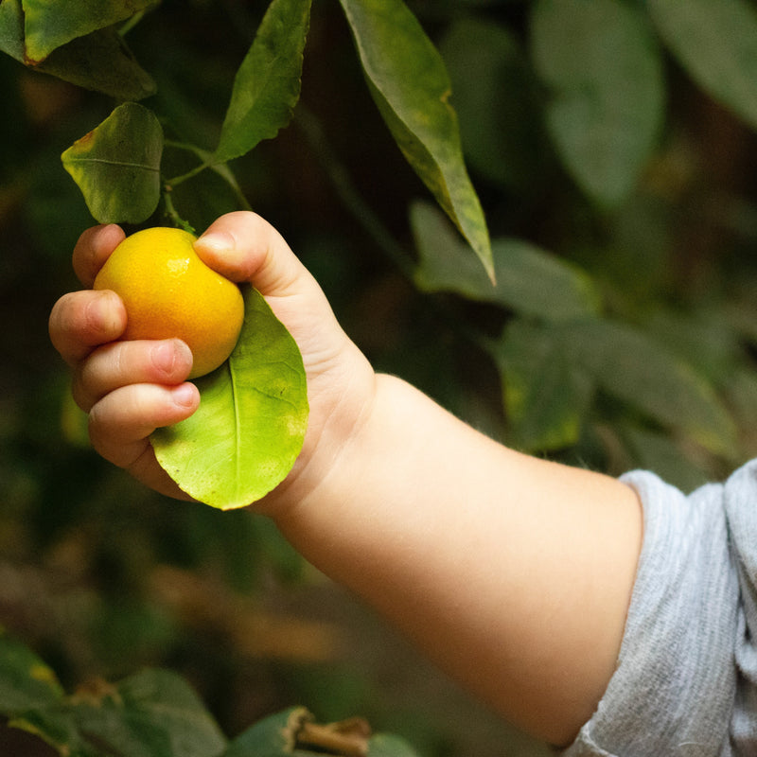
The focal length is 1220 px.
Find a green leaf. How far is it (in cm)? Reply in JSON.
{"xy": [242, 418], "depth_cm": 25.1}
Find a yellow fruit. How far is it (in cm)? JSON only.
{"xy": [174, 295], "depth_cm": 25.7}
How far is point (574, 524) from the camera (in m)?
0.351
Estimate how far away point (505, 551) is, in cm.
33.8
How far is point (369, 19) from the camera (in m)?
0.274
